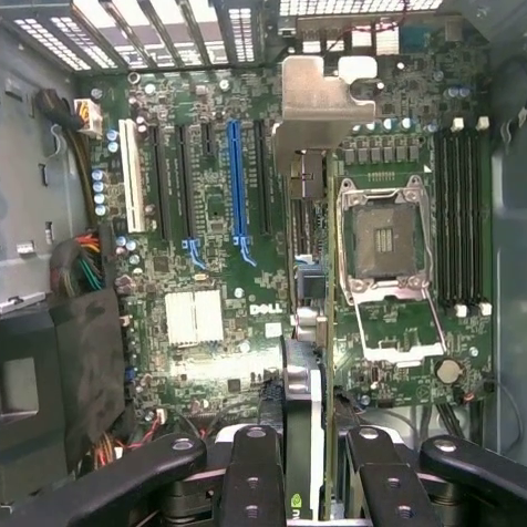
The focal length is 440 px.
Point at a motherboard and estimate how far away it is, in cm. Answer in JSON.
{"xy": [216, 280], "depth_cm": 35.5}
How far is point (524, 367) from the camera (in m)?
0.326
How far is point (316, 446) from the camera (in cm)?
12.8
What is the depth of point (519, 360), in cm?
33.3
